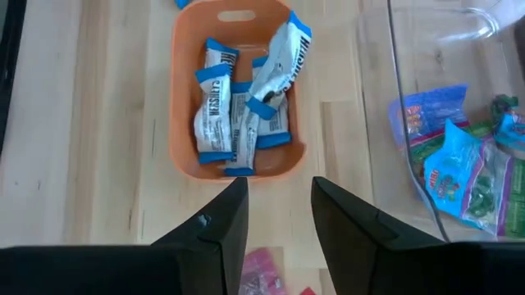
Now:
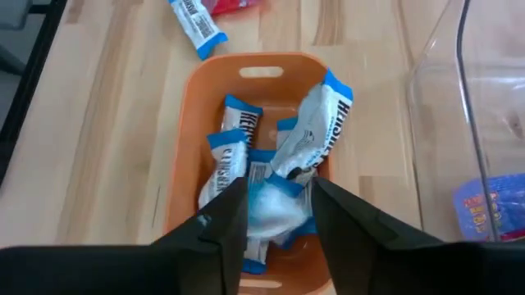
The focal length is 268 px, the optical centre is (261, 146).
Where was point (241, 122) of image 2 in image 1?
[222, 61]
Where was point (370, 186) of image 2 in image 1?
[329, 110]
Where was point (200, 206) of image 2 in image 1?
[195, 129]
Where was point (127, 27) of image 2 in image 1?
out of view
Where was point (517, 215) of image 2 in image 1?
[432, 121]
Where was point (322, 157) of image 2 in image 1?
[290, 83]
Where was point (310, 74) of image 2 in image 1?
[277, 15]
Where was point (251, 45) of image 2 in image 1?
out of view
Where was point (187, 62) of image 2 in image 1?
[167, 11]
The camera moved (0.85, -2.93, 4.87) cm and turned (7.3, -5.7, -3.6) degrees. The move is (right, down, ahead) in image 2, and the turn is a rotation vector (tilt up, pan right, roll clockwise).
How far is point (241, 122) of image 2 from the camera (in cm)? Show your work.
Same point in image 1: (222, 61)
Lens distortion: small
Without the rotation = (222, 61) rotated by (-7.3, 5.7, 3.6) degrees = (254, 97)
Shift in y = 97 − 122 = -25 px
Pixels from centre = 97 − 146 = -49 px
Depth = (focal length × move down − pixels from centre × move ahead) ÷ shift = (268 × (-2.93) − (-49) × 4.87) ÷ (-25) = (-785.24 − (-238.63)) ÷ (-25) = -546.61 ÷ (-25) = 21.9 cm
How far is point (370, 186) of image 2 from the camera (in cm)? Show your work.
Same point in image 1: (329, 110)
Lens distortion: small
Without the rotation = (329, 110) rotated by (-7.3, 5.7, 3.6) degrees = (359, 149)
Shift in y = 149 − 186 = -37 px
Pixels from centre = 149 − 146 = 3 px
Depth = (focal length × move down − pixels from centre × move ahead) ÷ shift = (268 × (-2.93) − 3 × 4.87) ÷ (-37) = (-785.24 − 14.61) ÷ (-37) = -799.85 ÷ (-37) = 21.6 cm
